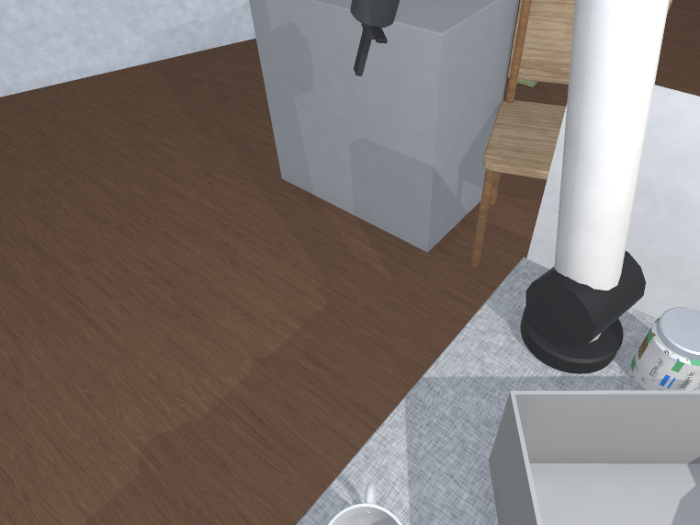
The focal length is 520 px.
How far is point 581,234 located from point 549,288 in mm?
93

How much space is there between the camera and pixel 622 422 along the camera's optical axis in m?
0.572

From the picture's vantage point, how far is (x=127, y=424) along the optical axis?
5.108 ft

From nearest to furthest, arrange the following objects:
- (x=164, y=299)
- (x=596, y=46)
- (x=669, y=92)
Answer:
(x=596, y=46) < (x=669, y=92) < (x=164, y=299)

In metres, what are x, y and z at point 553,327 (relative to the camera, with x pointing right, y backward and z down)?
(0.283, -0.718, 0.091)

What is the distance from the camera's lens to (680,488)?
621mm

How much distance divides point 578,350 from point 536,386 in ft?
0.256

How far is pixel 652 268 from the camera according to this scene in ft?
2.679

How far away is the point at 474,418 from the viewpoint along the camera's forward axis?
0.704m

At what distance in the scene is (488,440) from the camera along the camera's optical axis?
0.681 m

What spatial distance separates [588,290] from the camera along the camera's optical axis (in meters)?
0.660

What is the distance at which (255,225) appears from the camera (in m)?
2.164

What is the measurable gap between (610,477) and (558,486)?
67 mm

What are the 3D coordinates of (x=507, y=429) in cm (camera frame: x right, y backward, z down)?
(16.9, -55.5, 18.0)

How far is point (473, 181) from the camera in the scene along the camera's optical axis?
6.667 ft

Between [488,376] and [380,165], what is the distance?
124.4 centimetres

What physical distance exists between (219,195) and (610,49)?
201.4 cm

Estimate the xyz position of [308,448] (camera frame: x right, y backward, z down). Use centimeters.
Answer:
(-11.8, -147.0, 52.5)

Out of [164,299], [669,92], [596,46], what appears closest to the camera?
[596,46]

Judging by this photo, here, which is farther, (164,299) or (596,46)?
(164,299)

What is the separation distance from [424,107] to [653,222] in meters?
0.943
